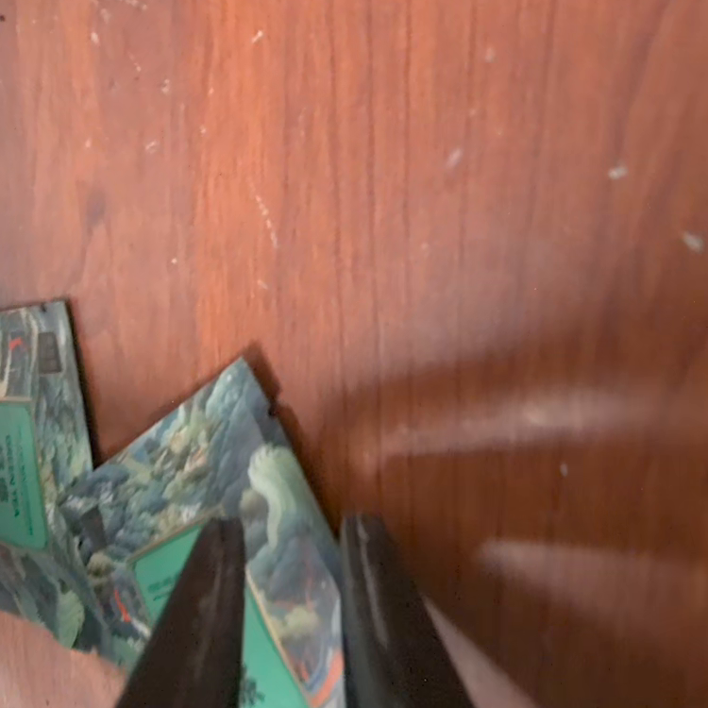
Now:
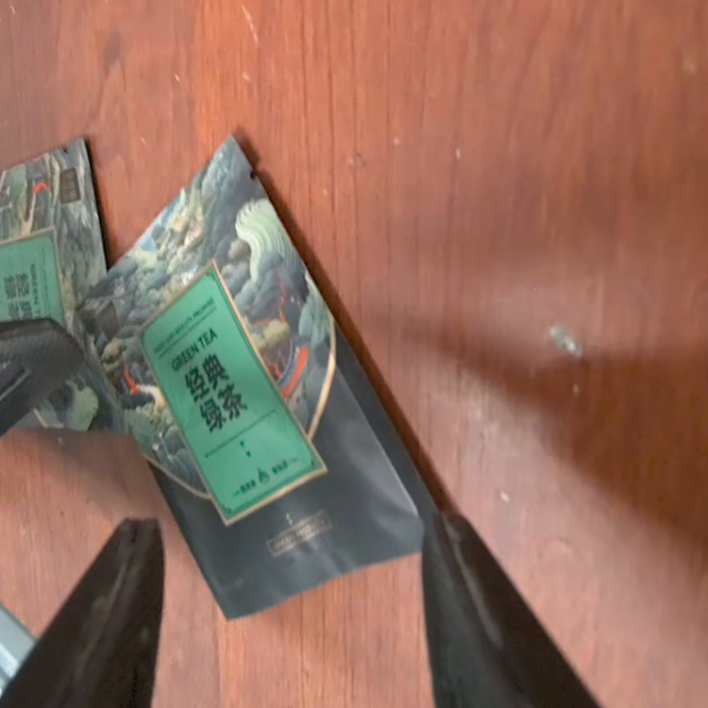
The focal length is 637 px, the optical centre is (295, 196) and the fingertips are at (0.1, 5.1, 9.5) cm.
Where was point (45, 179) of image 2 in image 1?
[22, 338]
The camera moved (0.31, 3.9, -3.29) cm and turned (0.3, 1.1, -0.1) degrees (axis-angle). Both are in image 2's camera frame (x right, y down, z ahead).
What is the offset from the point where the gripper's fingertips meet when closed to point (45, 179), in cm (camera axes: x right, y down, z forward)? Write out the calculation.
Match in image 1: (22, 338)
Lens distortion: small
Corrected for the turn = (22, 338) rotated by (-0.3, -1.1, 0.1) degrees = (7, 342)
Shift in y = 342 - 179 = 163 px
Pixels from centre = 342 - 196 = 146 px
Depth = (focal length × move down - pixels from centre × move ahead) / shift = (637 × 3.9 - 146 × (-3.29)) / 163 = (2484.3 - (-480.34)) / 163 = 2964.64 / 163 = 18.2 cm
Right of the camera = (x - centre x) × depth / focal length = (45 - 295) × 18.2 / 637 = -7.1 cm
Down from the camera = (y - centre y) × depth / focal length = (179 - 196) × 18.2 / 637 = -0.5 cm
From the fingertips = (right, down, depth) - fingertips = (-7.1, -0.5, 18.2) - (0.1, 5.1, 9.5) = (-7.2, -5.6, 8.7) cm
Would the fingertips close on that exact spot? no
